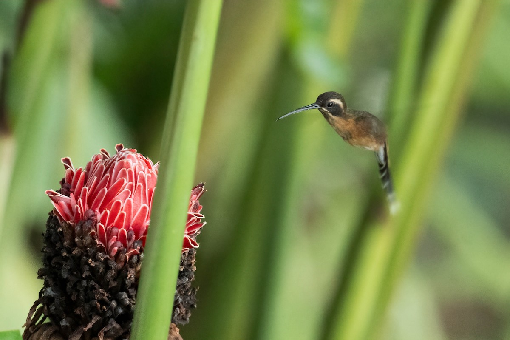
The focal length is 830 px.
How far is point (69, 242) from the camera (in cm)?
47.6
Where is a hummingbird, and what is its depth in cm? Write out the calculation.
Location: (357, 133)
Edges: (322, 94), (398, 209)
Span in the image = √((398 − 322)² + (209 − 94)²) = 138 px
Actual span ≈ 8.6 cm
Distance from the camera = focal length × actual span ÷ span in the image = 830 × 8.6 ÷ 138 = 51.7 cm
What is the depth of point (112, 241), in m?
0.471
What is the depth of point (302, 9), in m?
0.570
